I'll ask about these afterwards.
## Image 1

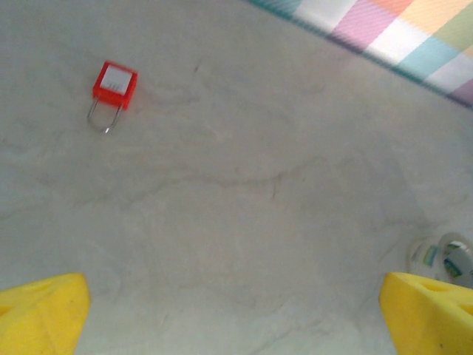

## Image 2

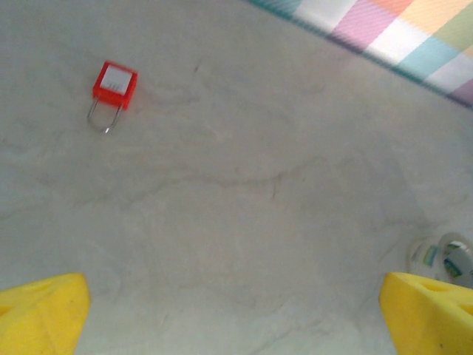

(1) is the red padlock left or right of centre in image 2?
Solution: Left.
